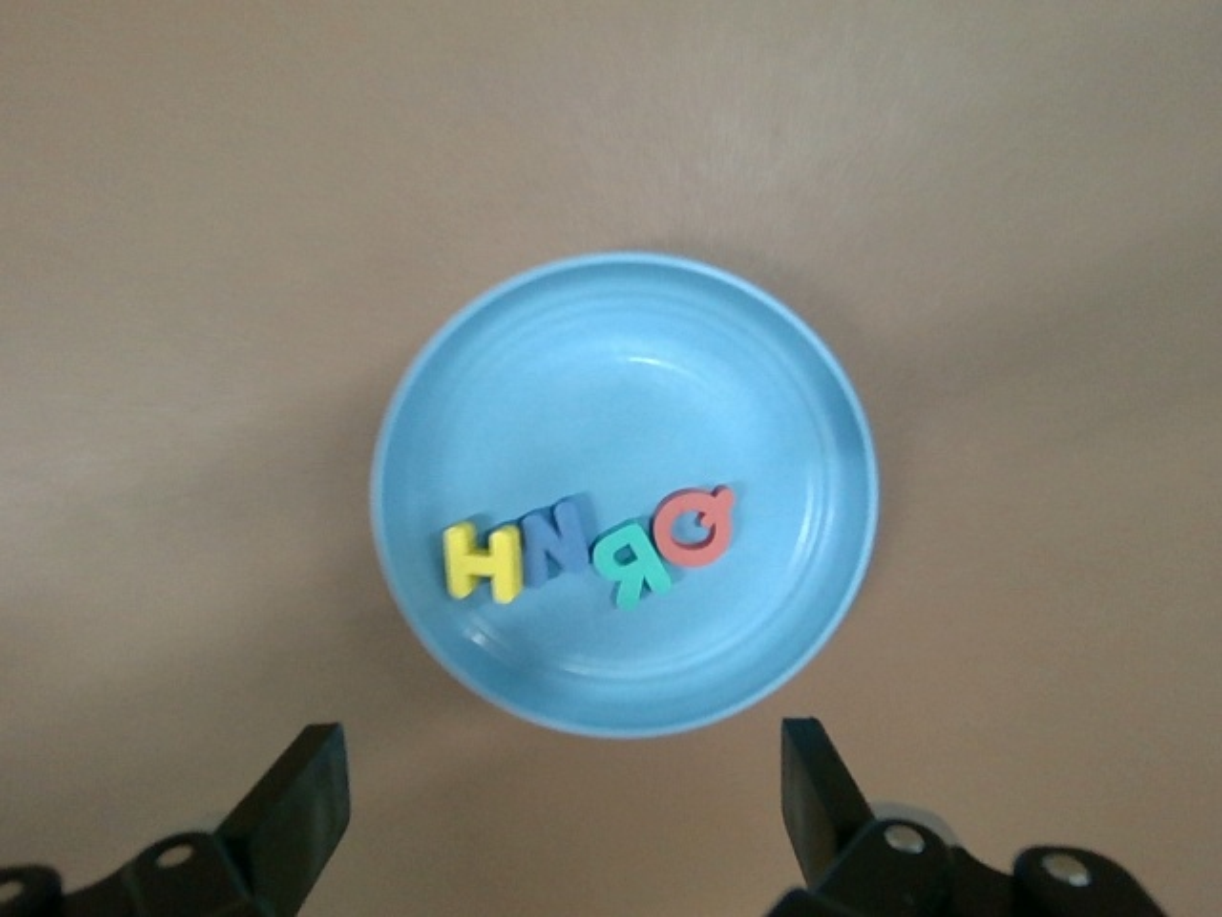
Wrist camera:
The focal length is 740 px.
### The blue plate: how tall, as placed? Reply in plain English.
The blue plate stands 0.024 meters high.

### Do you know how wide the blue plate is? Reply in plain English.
The blue plate is approximately 0.198 meters in width.

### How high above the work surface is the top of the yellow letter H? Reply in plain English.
Measured up from the work surface, the highest point of the yellow letter H is at 0.022 meters.

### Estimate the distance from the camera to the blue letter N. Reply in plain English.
In this image, the depth of the blue letter N is roughly 0.311 meters.

